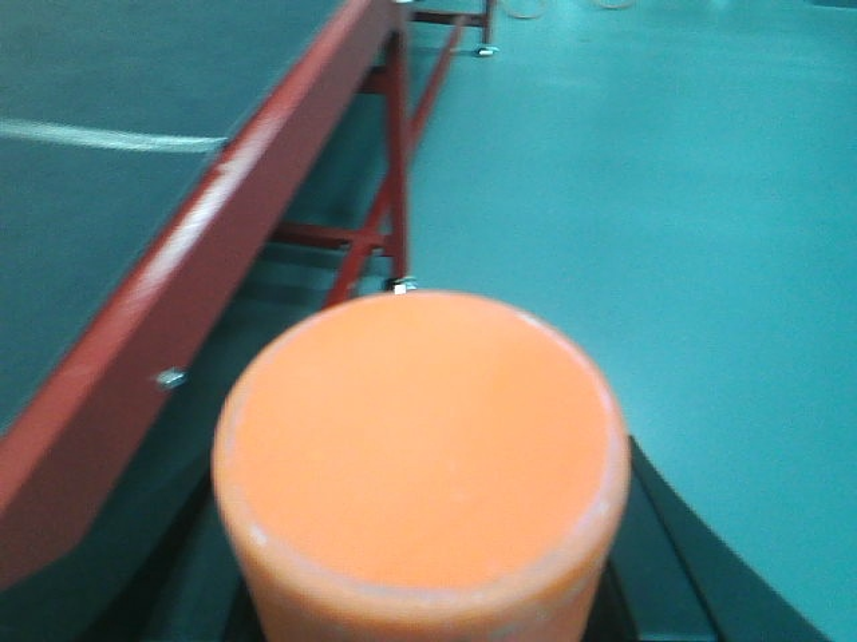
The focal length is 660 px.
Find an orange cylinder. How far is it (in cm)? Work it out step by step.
Position in the image: (422, 456)
Edge pixels: (212, 466), (628, 466)
Span in pixels = 628 − 212 = 416 px
True span ≈ 5.1 cm
Distance = focal length × true span ÷ span in pixels = 660 × 5.1 ÷ 416 = 8.1 cm
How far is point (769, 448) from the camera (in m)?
1.405
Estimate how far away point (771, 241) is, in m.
1.852
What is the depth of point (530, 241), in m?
1.824
